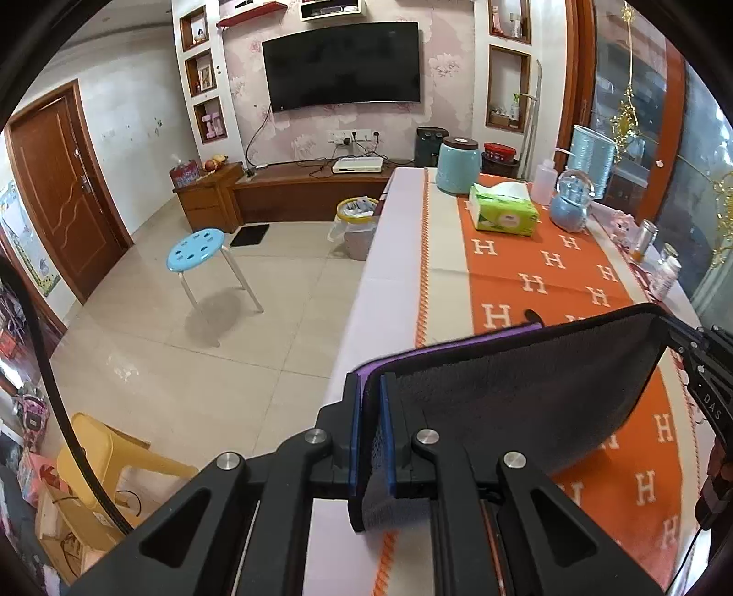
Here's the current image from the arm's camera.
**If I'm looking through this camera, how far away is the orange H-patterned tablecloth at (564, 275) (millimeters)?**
438 millimeters

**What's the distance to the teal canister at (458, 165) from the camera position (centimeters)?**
59.1 centimeters

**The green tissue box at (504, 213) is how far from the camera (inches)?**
19.5 inches

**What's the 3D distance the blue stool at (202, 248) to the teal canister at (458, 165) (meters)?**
1.084 meters

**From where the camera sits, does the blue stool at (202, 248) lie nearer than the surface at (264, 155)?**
yes

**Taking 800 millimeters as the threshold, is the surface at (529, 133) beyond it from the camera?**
yes

